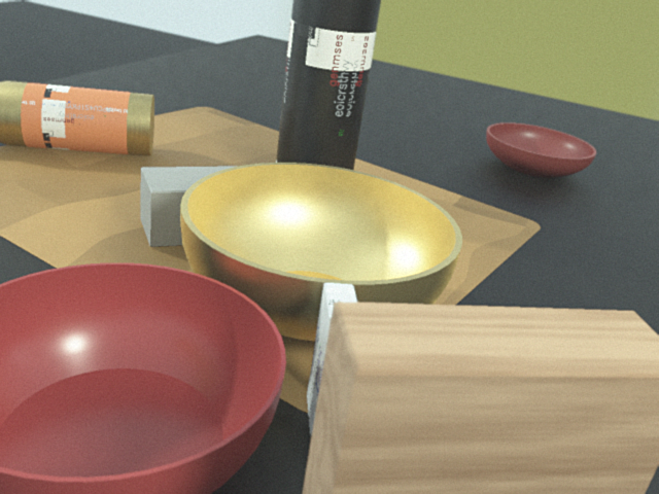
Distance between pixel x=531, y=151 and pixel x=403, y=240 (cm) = 30
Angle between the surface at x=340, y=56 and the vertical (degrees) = 0
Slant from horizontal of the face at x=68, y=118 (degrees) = 73
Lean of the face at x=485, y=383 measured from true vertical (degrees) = 0
